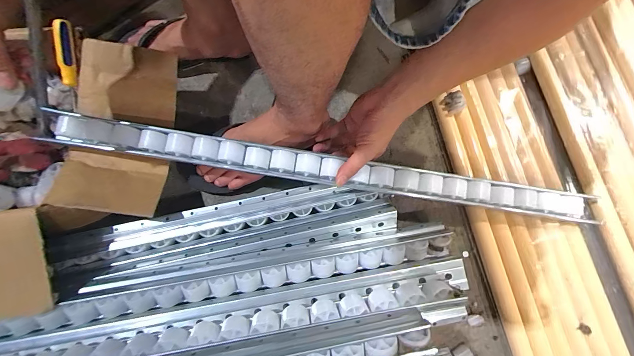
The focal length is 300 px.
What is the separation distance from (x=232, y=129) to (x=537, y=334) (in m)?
0.56

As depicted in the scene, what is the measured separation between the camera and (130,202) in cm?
41.8

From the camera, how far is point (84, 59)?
0.43m

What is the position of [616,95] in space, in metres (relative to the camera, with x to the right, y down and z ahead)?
(0.488, -0.135, 0.491)

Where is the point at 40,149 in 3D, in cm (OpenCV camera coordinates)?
(-45.9, -4.7, 50.0)

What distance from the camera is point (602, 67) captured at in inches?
19.77

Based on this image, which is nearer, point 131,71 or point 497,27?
point 497,27

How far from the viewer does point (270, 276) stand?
42.8cm

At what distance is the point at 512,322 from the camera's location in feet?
1.50

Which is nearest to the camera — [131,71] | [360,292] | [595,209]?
[360,292]

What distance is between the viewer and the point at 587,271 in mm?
469

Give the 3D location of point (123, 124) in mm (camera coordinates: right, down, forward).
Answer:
(-265, -73, 412)

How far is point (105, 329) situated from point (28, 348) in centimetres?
10.0

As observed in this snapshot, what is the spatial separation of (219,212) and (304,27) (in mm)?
340

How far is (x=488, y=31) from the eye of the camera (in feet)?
0.91

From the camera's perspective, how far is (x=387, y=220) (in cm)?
46.5

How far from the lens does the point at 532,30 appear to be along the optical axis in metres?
0.25

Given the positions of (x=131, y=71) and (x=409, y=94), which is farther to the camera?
(x=131, y=71)

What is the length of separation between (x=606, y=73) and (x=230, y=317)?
69.4 centimetres

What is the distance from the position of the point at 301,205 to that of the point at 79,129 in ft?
1.06

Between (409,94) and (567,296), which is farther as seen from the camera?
(567,296)

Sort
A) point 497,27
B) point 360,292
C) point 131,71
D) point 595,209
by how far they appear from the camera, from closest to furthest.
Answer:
point 497,27
point 360,292
point 131,71
point 595,209

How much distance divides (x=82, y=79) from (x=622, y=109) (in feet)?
2.75
